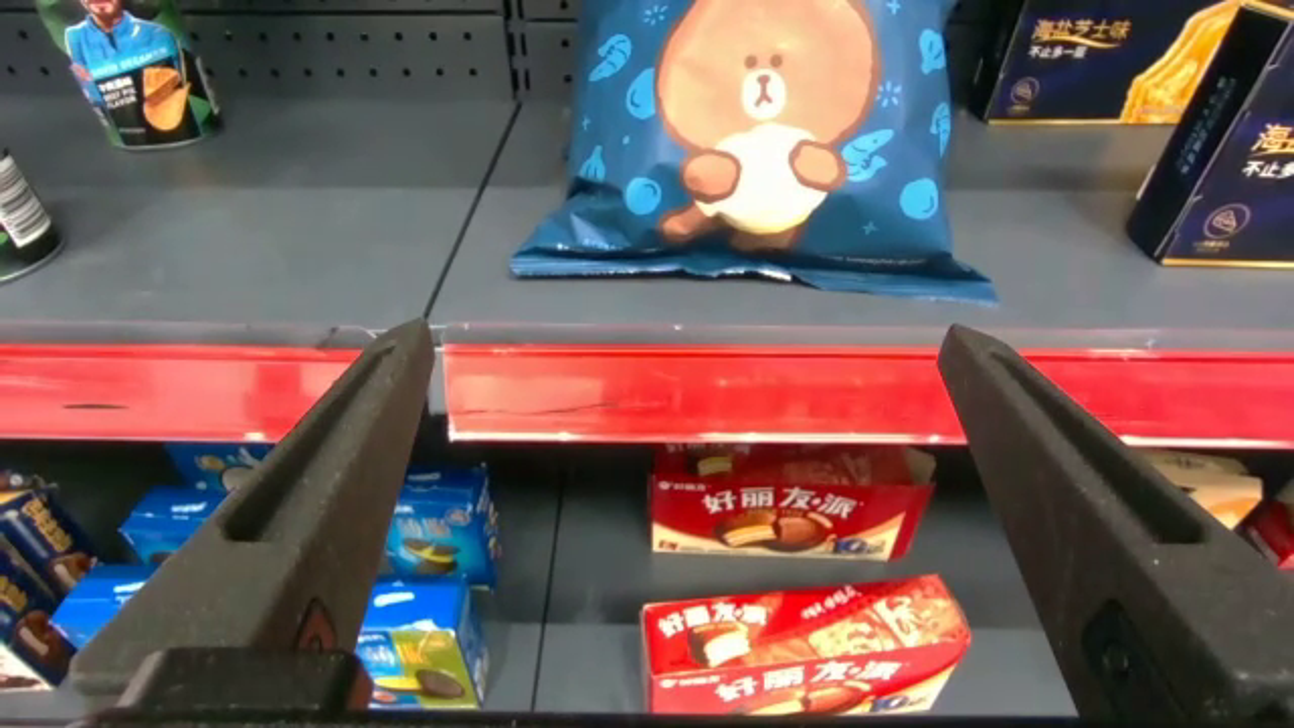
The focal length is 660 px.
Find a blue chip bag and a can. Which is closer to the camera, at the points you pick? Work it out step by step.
Blue chip bag: at (765, 112), depth ≈ 26.5 cm
Can: at (118, 37), depth ≈ 37.8 cm
Compare the depths: 26.5 < 37.8
Closer to the camera: blue chip bag
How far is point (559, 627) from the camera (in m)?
0.628
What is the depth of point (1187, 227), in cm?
30.3
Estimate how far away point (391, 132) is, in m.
0.445
